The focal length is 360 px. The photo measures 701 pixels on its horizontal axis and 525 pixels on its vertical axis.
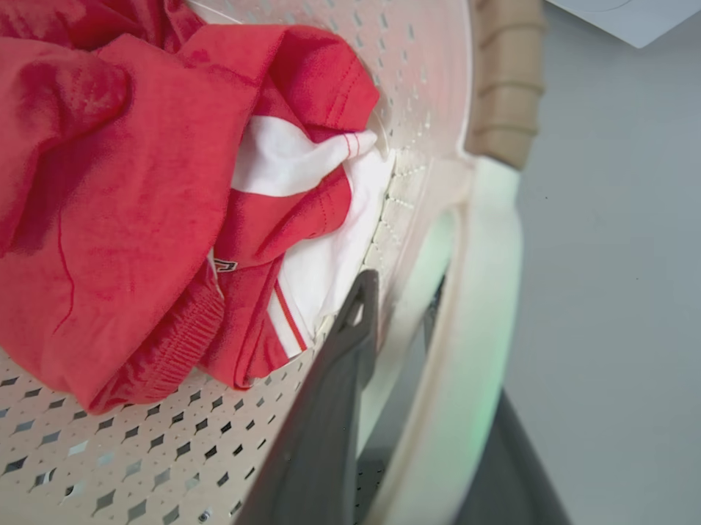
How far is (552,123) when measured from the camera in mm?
417

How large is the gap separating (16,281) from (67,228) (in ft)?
0.118

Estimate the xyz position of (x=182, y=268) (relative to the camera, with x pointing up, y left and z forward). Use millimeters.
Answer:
(-3, 76, 174)

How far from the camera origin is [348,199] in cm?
21.4

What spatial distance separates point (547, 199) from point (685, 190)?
18.3 cm

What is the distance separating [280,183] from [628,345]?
46.8 centimetres

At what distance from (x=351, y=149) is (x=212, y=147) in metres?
0.073

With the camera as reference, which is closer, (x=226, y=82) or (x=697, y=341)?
(x=226, y=82)

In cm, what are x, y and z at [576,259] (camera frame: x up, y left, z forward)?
(0.3, -27.9, 42.1)

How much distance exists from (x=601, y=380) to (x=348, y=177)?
42.0cm

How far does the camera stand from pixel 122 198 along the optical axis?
177mm

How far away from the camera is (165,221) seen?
175mm

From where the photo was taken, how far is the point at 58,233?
18.1 centimetres

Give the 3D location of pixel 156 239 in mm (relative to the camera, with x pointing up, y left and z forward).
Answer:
(11, 88, 176)

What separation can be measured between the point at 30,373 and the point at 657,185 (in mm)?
606

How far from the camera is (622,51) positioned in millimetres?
402

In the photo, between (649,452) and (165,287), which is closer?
(165,287)

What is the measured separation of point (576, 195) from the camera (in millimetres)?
419

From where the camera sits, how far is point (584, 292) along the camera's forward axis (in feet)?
1.379

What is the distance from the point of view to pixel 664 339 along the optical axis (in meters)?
0.412
